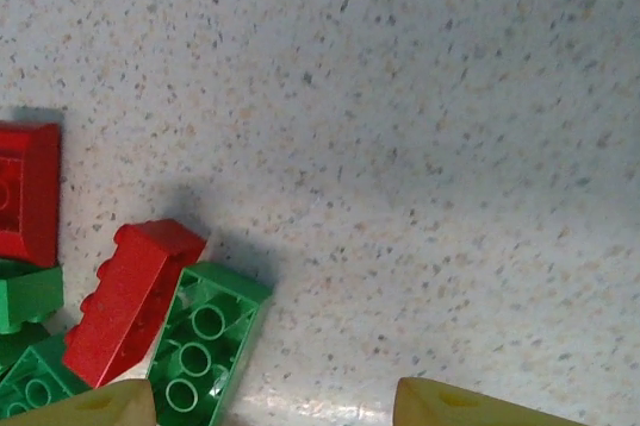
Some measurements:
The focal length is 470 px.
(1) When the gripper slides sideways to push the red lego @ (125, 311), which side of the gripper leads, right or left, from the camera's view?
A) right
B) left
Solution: B
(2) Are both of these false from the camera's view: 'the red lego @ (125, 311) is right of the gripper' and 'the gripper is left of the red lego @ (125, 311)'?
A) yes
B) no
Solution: A
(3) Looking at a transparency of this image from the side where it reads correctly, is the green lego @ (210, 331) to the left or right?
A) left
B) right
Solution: A
